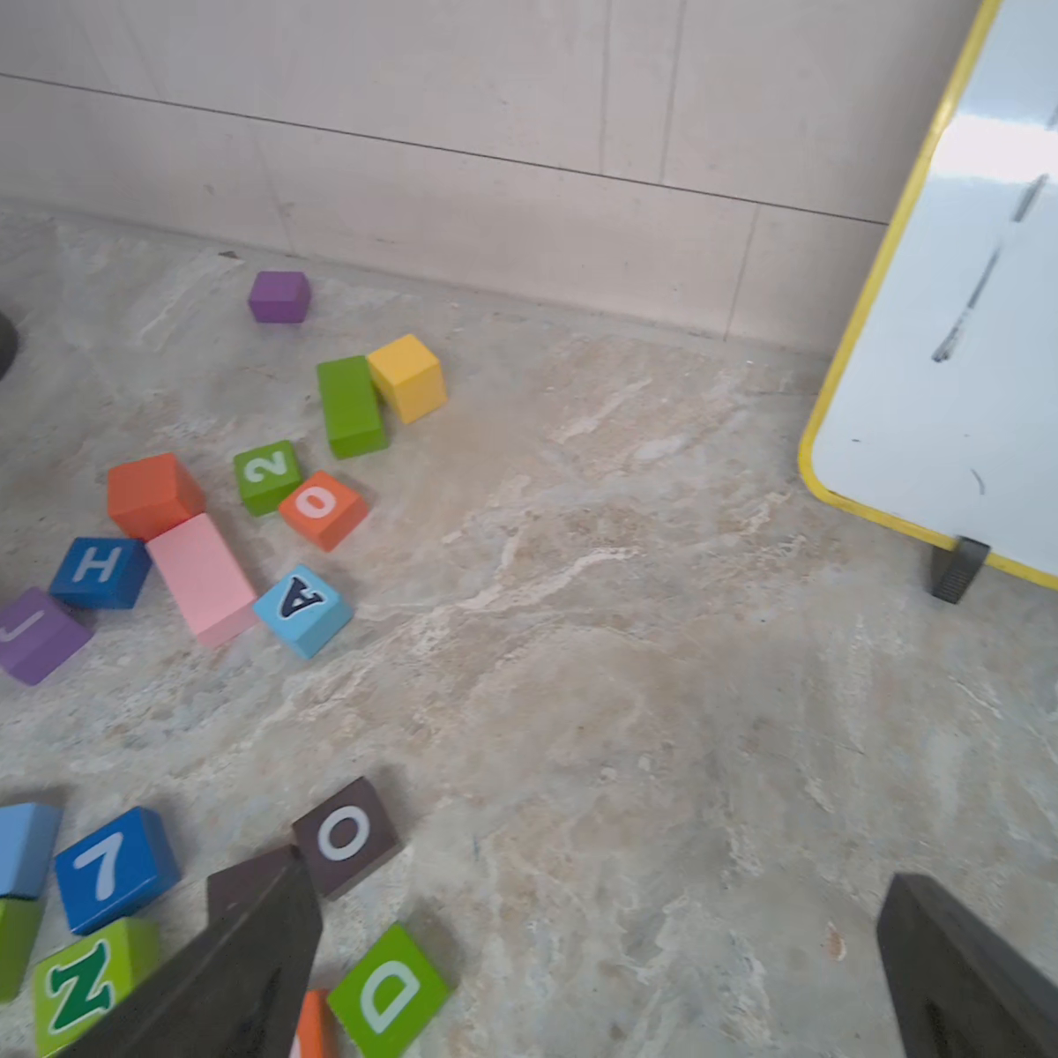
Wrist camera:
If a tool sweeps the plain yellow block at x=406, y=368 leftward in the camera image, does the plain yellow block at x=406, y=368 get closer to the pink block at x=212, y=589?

Yes

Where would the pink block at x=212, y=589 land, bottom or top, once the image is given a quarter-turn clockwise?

Top

